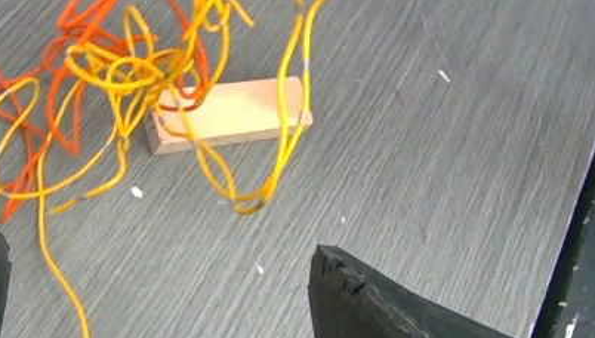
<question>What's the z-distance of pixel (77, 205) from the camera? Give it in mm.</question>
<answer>Depth: 249 millimetres.</answer>
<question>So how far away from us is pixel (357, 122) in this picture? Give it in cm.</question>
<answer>32.8 centimetres, roughly.</answer>
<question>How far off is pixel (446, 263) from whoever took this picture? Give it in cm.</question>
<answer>Roughly 32.1 centimetres.</answer>
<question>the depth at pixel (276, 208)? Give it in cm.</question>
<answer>Depth: 29.0 centimetres.</answer>
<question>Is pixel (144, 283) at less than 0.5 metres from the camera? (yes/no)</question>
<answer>yes</answer>
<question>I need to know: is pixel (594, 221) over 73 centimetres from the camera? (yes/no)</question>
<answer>no</answer>
